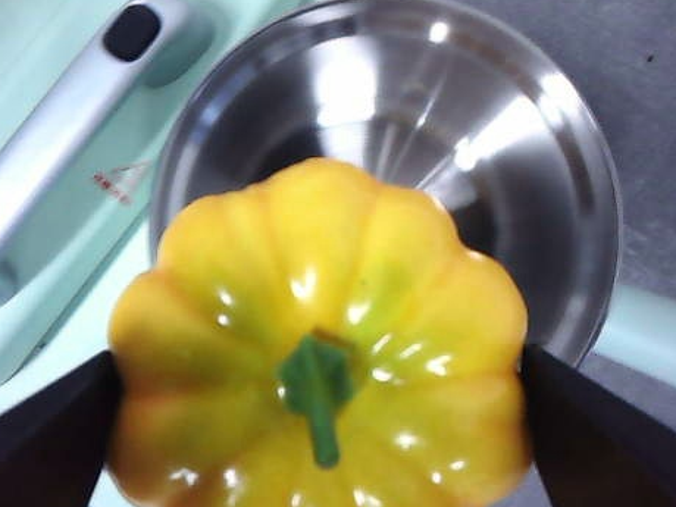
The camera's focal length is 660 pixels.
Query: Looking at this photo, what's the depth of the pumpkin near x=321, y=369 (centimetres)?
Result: 10.4 centimetres.
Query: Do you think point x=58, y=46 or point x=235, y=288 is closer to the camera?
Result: Point x=235, y=288.
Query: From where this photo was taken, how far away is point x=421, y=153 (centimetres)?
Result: 24.2 centimetres.
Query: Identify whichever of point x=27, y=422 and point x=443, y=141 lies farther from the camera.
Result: Point x=443, y=141.
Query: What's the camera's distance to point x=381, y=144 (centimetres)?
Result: 24.4 centimetres.
